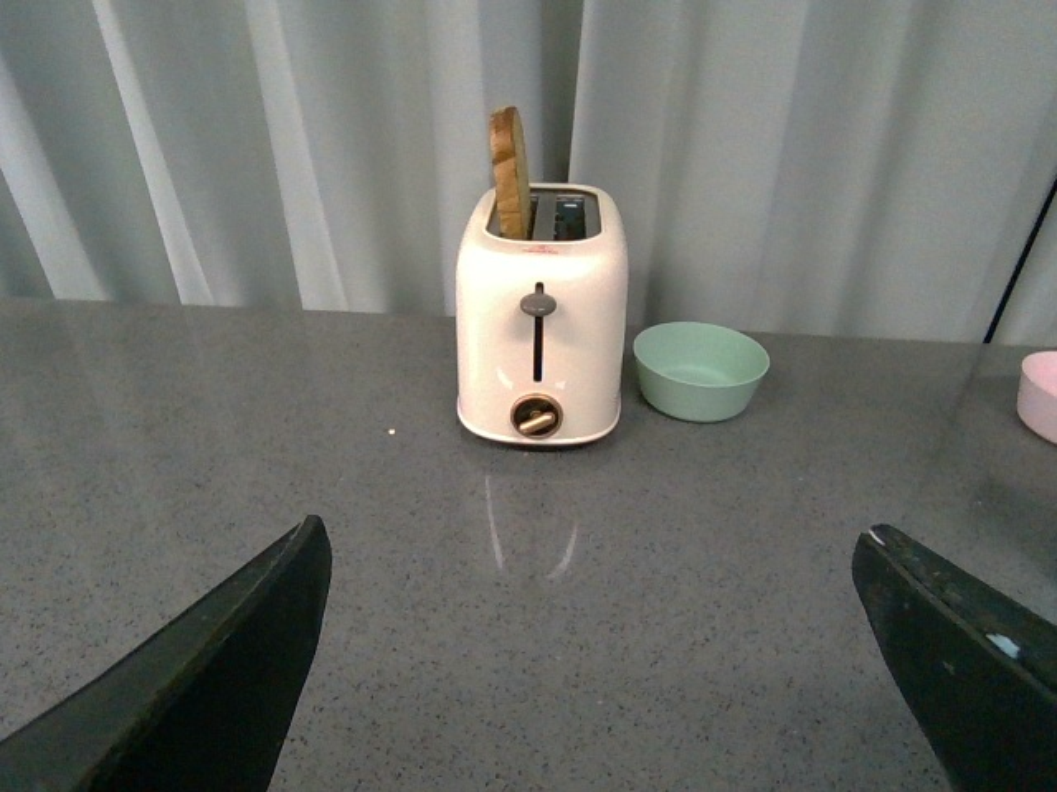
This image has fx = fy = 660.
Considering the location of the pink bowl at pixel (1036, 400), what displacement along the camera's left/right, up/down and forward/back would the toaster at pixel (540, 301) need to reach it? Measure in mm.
Right: 432mm, down: 66mm and forward: 121mm
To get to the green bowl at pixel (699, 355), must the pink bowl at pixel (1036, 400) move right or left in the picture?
Left
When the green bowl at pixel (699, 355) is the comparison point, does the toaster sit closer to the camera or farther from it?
Closer
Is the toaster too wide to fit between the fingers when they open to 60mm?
Yes
